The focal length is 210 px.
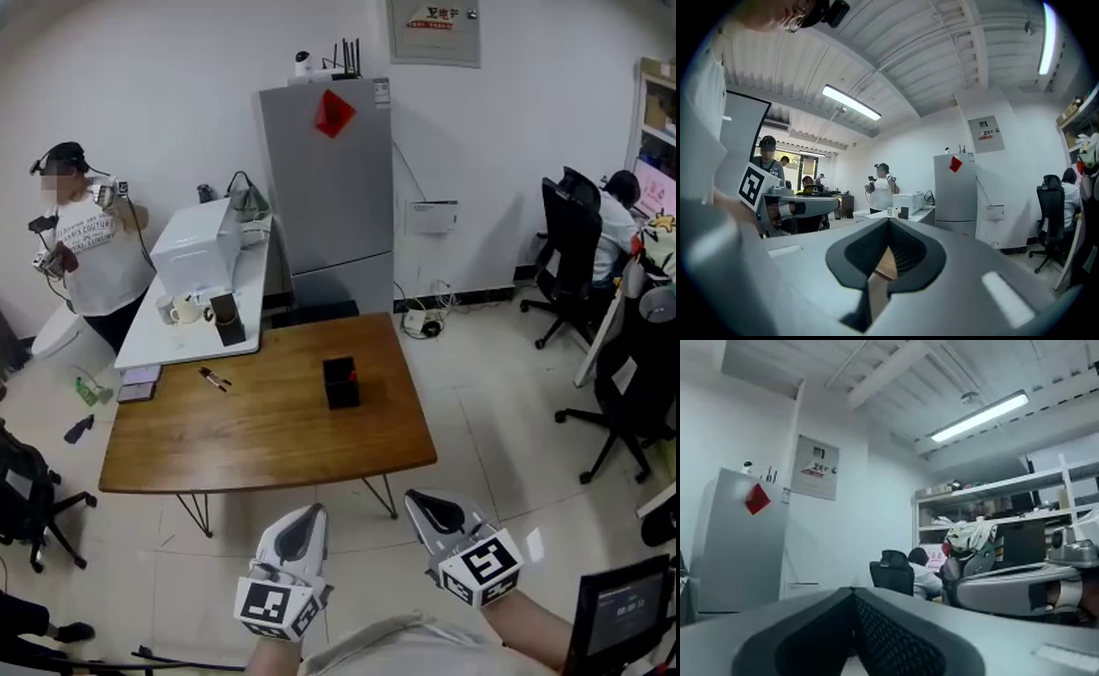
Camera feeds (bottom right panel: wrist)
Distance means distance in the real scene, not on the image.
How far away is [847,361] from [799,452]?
1051 millimetres

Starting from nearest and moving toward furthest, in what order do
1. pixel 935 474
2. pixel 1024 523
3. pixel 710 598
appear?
pixel 710 598, pixel 1024 523, pixel 935 474

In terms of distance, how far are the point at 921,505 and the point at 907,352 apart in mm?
2126

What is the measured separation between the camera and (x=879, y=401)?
2467mm

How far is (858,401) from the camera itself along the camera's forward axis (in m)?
2.218

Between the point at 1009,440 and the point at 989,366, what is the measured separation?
54.01 inches

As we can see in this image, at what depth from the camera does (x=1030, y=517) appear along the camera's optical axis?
209.5 cm

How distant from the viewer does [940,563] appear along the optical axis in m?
2.501

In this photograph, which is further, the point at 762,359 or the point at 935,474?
the point at 935,474

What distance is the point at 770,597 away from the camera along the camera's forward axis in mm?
1141

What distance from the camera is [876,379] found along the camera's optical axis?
1.892 m

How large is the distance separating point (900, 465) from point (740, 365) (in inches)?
99.91

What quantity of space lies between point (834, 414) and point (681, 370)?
1.680 meters

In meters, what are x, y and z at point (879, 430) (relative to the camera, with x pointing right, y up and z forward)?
(-0.123, 1.159, 2.967)

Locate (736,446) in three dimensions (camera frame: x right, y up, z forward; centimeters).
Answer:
(-137.7, 54.6, 150.2)

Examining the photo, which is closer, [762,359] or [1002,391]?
[762,359]

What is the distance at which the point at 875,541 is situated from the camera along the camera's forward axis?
2582mm

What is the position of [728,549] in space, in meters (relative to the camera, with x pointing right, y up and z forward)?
(-0.896, -0.256, 0.942)

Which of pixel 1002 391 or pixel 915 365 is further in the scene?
pixel 1002 391

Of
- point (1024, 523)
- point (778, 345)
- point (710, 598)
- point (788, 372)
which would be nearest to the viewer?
point (710, 598)

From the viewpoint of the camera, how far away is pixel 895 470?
10.098 feet

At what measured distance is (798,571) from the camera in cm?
161.7

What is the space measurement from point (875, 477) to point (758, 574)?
6.403 ft
